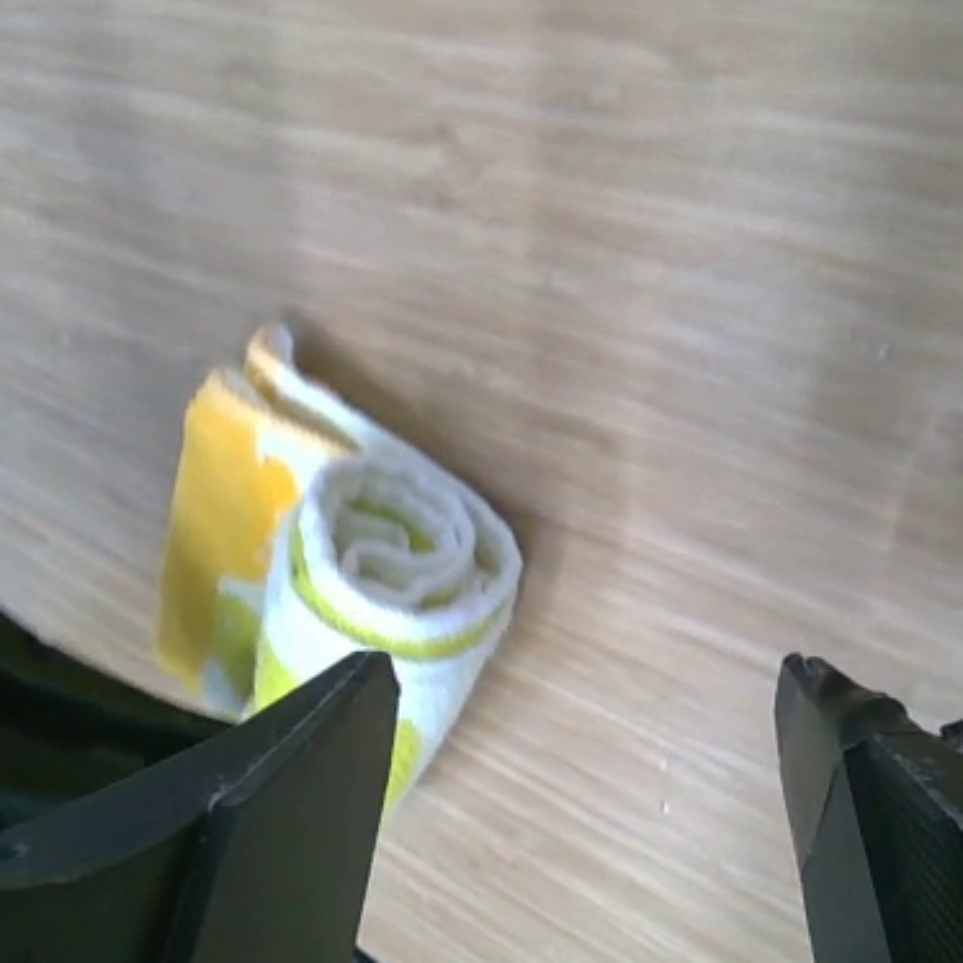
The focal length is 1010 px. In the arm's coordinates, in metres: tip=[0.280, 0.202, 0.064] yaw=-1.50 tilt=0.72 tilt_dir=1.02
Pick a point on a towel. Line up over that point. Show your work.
Towel: pixel (325, 542)
Where the gripper would land: (751, 545)
Error right in the picture ≈ -0.074 m
Error up in the picture ≈ -0.006 m
Picture right, in the arm's axes = (cos(yaw), sin(yaw)) = (cos(-1.50), sin(-1.50)) = (0.071, -0.997)
Picture up, in the arm's axes = (-sin(yaw), cos(yaw)) = (0.997, 0.071)
Move = error right × picture right + error up × picture up = -0.074 × (0.071, -0.997) + (-0.006) × (0.997, 0.071) = (-0.011, 0.073) m
Target = tip + move = (0.280, 0.202) + (-0.011, 0.073) = (0.269, 0.275) m
Distance to move = √((-0.011)² + 0.073²) = 0.074 m
Lined up before moving (within 0.02 m)? 0.074 ≥ 0.02, so no
